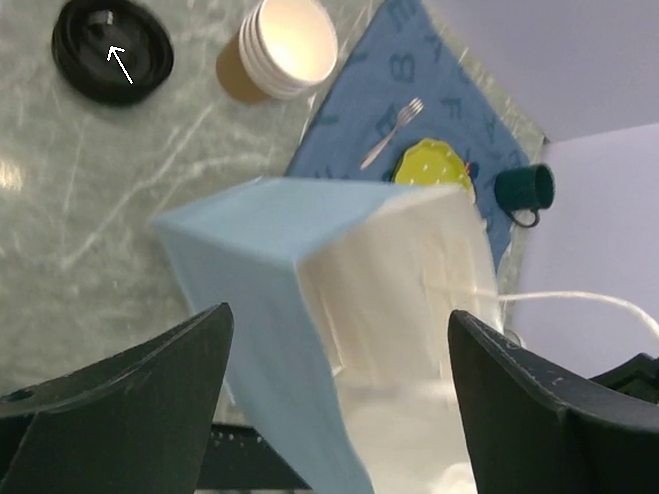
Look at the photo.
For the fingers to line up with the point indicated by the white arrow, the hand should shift 21.6 cm left.
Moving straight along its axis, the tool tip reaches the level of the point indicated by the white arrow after 31.4 cm.
